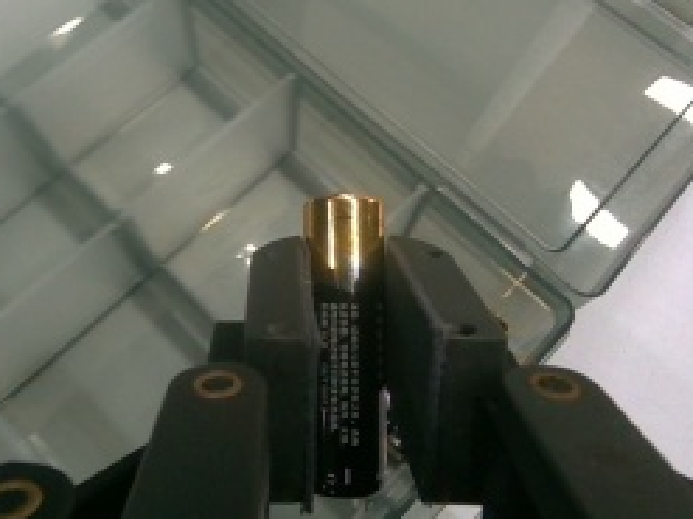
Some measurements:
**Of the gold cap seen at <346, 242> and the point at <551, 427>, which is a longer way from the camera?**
The gold cap seen at <346, 242>

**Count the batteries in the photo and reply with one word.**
One

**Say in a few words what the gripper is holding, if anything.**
A black and gold battery

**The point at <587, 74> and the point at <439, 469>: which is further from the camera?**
The point at <587, 74>

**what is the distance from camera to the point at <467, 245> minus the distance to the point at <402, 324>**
Around 10.7 cm

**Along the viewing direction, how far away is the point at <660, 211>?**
Around 21.0 cm

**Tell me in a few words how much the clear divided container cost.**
Can't tell from the photo

